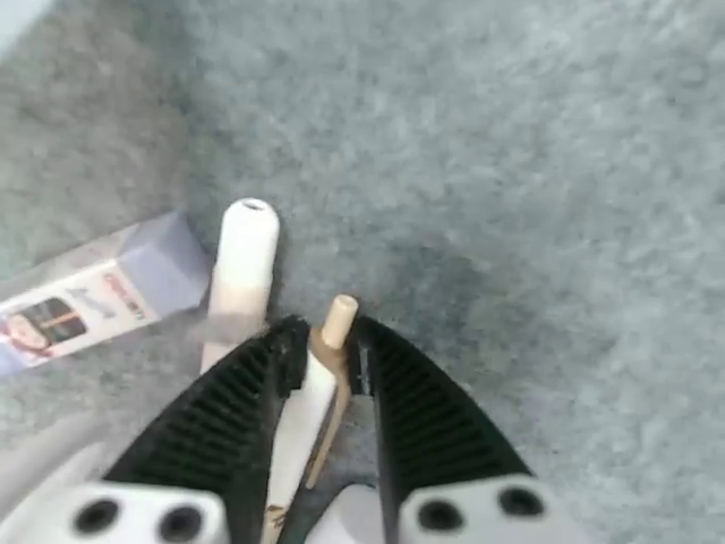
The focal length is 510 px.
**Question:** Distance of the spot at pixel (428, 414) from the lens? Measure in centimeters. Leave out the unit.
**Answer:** 10

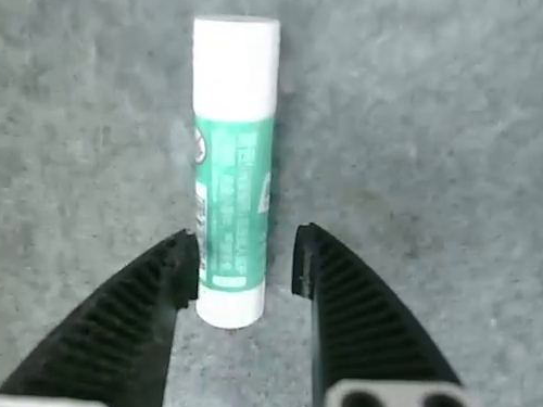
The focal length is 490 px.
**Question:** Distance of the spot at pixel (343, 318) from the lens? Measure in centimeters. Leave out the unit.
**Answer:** 10

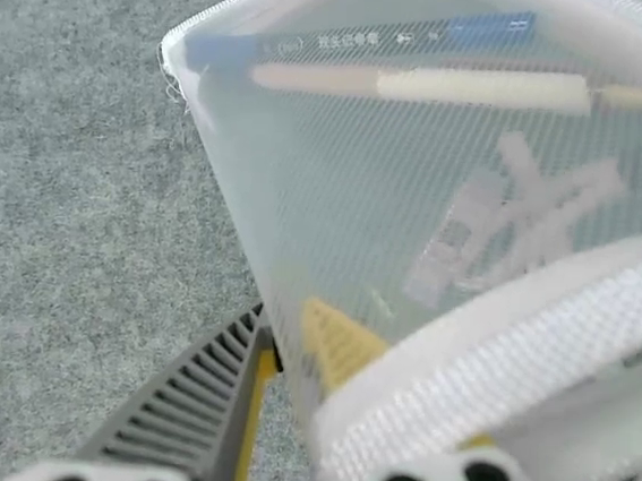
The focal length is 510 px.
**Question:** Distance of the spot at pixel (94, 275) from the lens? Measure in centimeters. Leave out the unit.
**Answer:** 29

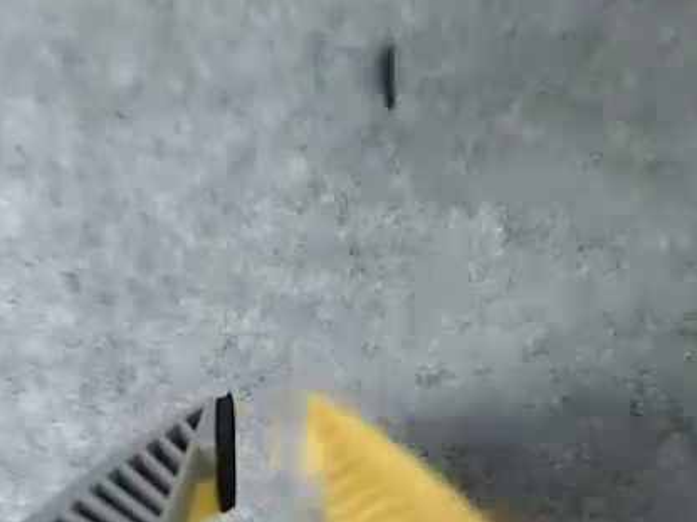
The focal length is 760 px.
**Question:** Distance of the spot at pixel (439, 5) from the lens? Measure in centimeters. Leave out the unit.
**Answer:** 17

